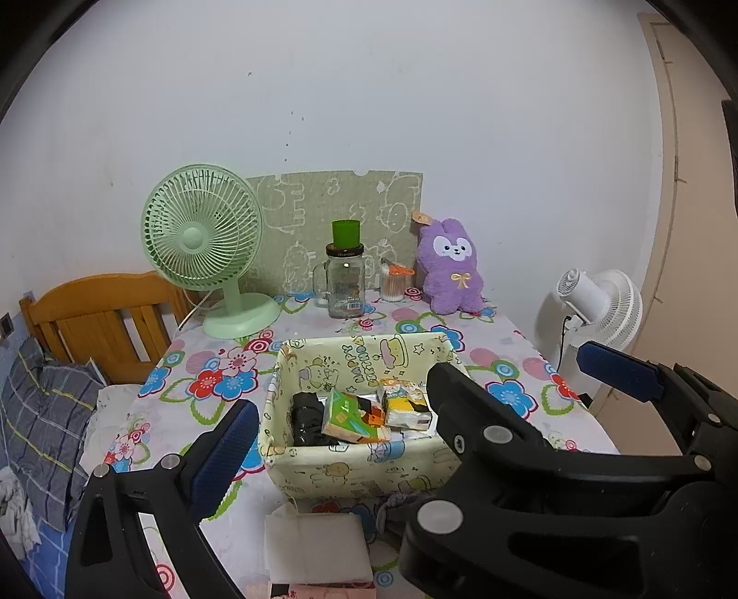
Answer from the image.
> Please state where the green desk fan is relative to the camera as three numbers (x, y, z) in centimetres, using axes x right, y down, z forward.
(-25.4, -12.2, 35.8)
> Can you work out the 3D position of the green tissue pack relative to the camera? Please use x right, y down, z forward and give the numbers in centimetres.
(-2.8, 9.6, 28.5)
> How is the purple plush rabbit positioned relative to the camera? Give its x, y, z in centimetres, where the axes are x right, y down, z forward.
(16.5, -11.1, 56.4)
